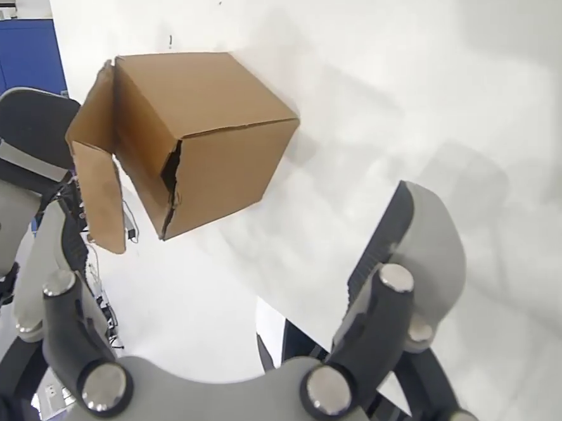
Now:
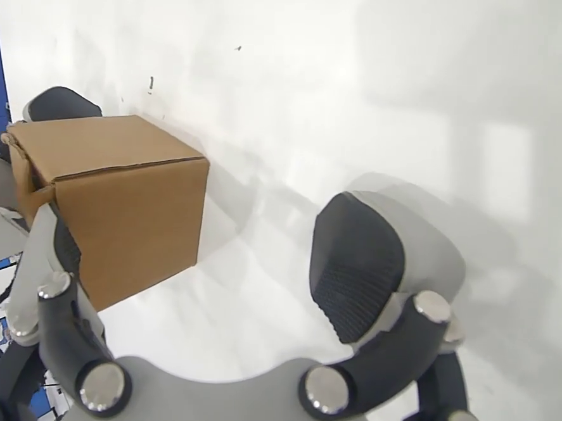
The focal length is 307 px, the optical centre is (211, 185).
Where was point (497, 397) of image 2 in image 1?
[378, 201]
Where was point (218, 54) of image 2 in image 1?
[212, 13]
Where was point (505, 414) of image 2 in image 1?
[385, 212]
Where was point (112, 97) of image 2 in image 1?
hidden
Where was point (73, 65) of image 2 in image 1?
[117, 41]
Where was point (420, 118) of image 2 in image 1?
[317, 31]
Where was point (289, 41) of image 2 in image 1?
out of view
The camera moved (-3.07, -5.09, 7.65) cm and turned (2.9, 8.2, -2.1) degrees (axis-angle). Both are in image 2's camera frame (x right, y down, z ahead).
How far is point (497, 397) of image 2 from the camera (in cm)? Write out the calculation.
Match in image 1: (378, 201)
Lens distortion: too large to triangulate
Depth by eye ≈ 9.5 cm
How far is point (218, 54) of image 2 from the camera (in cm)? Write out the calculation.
Match in image 1: (212, 13)
Lens distortion: small
Corrected for the turn = (212, 13) rotated by (-2.9, -8.2, 2.1) degrees = (174, 31)
Shift in x = 174 - 218 = -44 px
Pixels from centre = 174 - 211 = -37 px
Depth = (focal length · move right - pixels from centre · move ahead) / shift = (307 · (-3.07) - (-37) · 7.65) / (-44) = (-942.49 - (-283.05)) / (-44) = -659.44 / (-44) = 15.0 cm
